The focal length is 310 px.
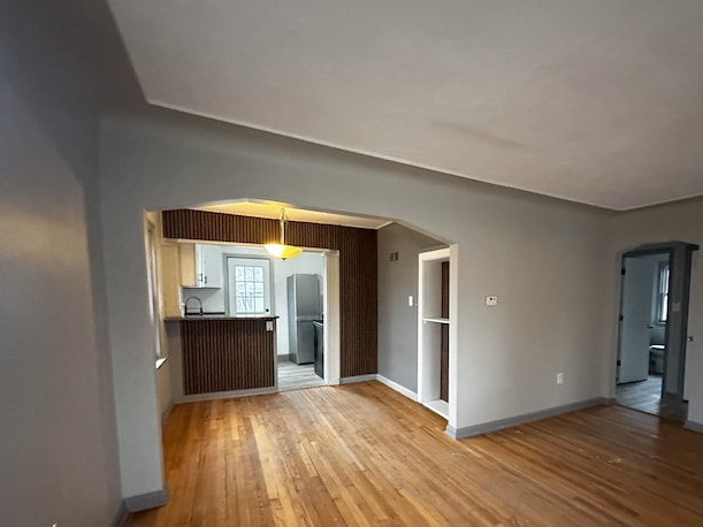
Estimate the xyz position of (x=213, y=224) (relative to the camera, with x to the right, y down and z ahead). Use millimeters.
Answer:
(-1828, -510, 4112)

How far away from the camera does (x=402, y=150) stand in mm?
2206

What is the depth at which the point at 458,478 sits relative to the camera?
100 inches

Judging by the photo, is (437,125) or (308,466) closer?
(437,125)

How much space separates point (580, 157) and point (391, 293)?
3082 millimetres

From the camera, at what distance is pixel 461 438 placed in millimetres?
3188

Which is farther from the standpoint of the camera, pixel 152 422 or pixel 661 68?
pixel 152 422

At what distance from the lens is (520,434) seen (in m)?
3.31

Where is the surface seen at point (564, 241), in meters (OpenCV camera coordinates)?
(2.54, -0.27, 3.78)

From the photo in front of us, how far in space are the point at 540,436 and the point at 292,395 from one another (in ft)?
9.91

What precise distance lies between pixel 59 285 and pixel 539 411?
4.49m

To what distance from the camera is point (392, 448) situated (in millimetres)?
2995

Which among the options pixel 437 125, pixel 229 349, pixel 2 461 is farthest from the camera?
pixel 229 349

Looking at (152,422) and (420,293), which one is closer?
(152,422)

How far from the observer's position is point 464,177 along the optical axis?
9.28 feet

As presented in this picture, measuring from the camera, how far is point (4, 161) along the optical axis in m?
1.00

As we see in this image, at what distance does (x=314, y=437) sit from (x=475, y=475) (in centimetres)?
152

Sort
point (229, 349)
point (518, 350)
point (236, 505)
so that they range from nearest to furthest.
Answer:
point (236, 505) → point (518, 350) → point (229, 349)

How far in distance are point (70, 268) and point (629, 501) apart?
3.86 metres

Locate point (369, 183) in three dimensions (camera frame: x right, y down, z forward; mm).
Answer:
(156, -691, 2703)

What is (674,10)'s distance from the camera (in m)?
1.04

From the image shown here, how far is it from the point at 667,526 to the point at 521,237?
2.46 metres

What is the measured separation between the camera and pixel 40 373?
1181 millimetres
